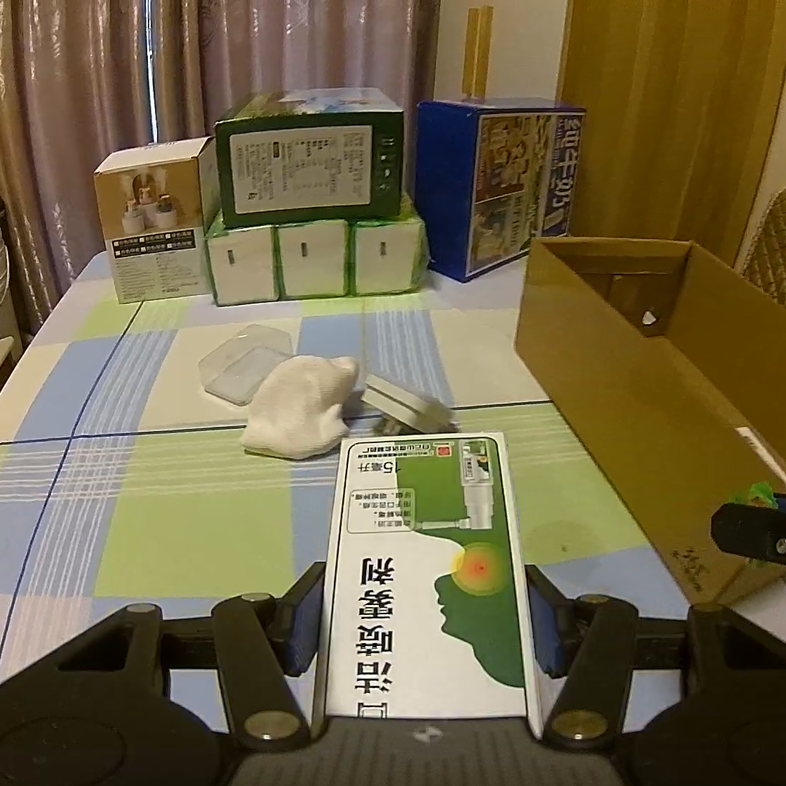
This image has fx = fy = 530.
1. Before I pick it up, is the white cloth wider than 1.7 inches? (Y/N)
Y
2. Find the depth of the big cardboard box at (696,392). Roughly is fine.
About 12 inches
